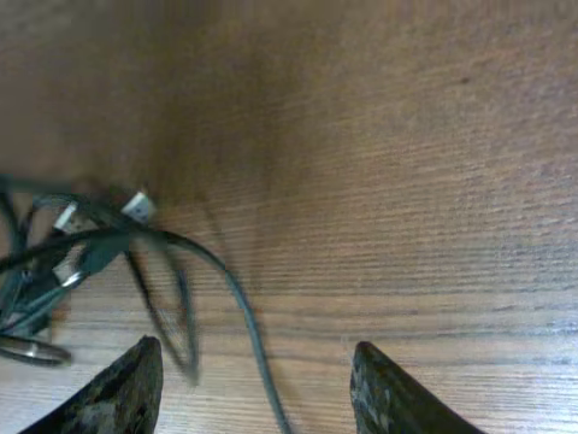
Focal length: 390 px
What's the depth to the point at [278, 175]?
15.7 centimeters
The point at [573, 415] and the point at [166, 147]: which one is nearer to the camera?
The point at [573, 415]
Please report the distance between the lens and the point at [391, 402].
6.9 centimeters
Could you estimate how far the point at [265, 276] is from the camera?
16.4 centimeters
Range to the point at [550, 124]?
12.9 centimeters
How far from the camera would you say the point at [470, 132] is?
13.6 centimeters
